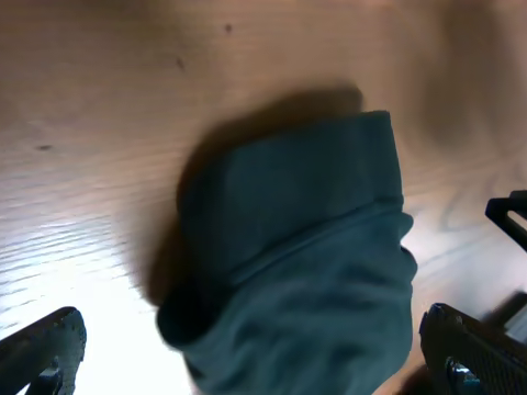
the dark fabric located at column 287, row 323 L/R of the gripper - right
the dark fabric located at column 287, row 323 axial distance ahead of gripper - 0.084 m
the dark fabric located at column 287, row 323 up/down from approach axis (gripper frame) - 0.086 m down
